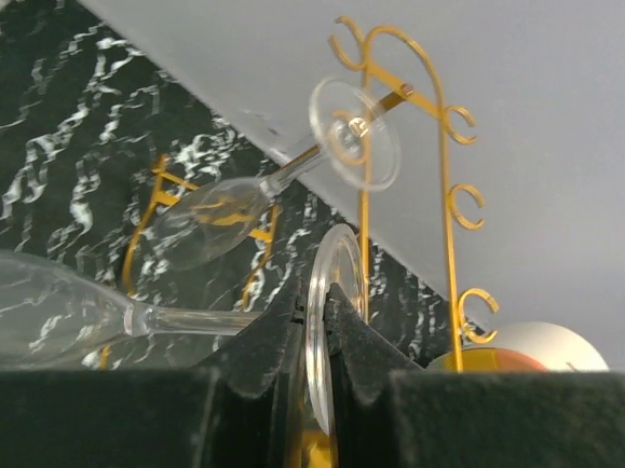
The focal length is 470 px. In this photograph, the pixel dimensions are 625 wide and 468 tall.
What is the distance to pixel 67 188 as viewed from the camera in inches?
19.06

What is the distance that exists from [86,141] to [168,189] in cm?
10.2

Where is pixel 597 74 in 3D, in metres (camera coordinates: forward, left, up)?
(0.497, -0.311, 0.174)

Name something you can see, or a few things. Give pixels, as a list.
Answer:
- clear wine glass (316,306)

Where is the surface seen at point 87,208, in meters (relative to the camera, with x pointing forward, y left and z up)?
(0.492, 0.235, 0.027)

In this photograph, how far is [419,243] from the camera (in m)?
0.79

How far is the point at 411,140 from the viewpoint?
2.060ft

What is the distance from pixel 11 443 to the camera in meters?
0.03

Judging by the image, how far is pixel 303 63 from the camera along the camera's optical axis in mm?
577

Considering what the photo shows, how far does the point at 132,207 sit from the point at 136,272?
75mm

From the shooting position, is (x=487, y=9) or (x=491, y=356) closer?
(x=487, y=9)

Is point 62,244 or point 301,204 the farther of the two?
point 301,204

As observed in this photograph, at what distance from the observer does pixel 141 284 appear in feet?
1.66

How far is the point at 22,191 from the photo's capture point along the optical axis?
45.5 cm

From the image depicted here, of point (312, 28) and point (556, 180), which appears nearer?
point (312, 28)

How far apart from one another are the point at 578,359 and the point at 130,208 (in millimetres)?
607

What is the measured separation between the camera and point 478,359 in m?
0.62
